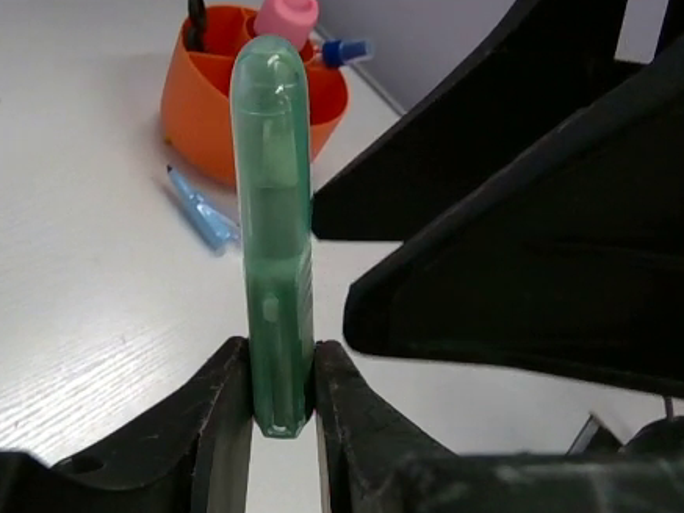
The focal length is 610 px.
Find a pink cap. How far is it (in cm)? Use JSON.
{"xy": [288, 14], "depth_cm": 44.5}
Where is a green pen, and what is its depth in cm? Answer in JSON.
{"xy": [270, 121], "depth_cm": 9.4}
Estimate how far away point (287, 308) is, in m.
0.112
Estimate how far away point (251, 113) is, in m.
0.094
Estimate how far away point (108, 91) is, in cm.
53.7
